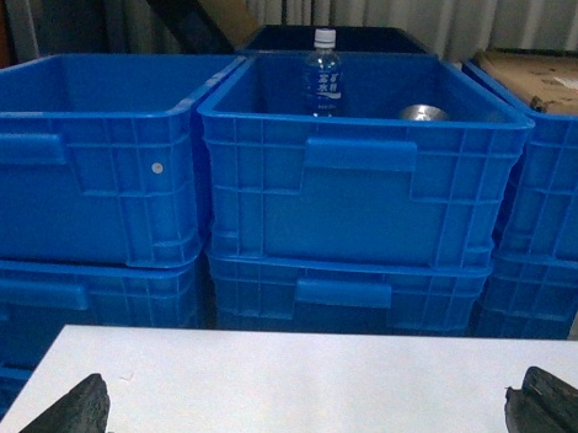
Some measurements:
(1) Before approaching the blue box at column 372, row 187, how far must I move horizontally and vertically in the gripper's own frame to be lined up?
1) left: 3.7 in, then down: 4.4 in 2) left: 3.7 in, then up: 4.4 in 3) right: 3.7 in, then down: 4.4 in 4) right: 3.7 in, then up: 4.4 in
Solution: 3)
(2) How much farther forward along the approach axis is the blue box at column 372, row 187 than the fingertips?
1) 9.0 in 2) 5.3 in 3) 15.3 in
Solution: 3)
